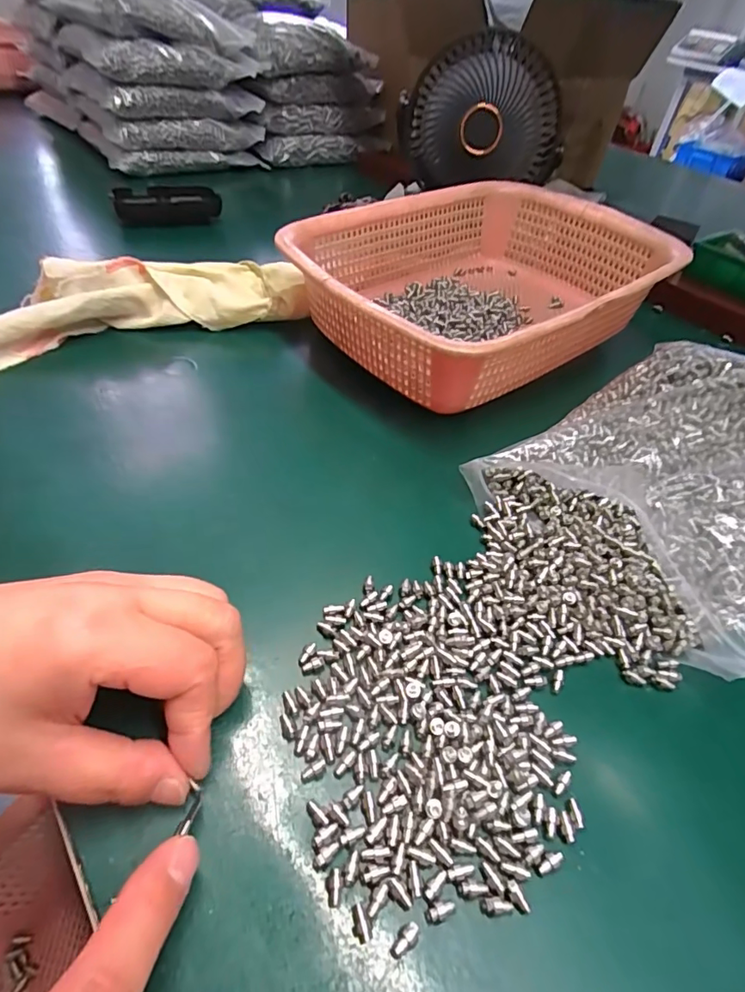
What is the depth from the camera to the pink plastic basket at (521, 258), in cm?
42.4
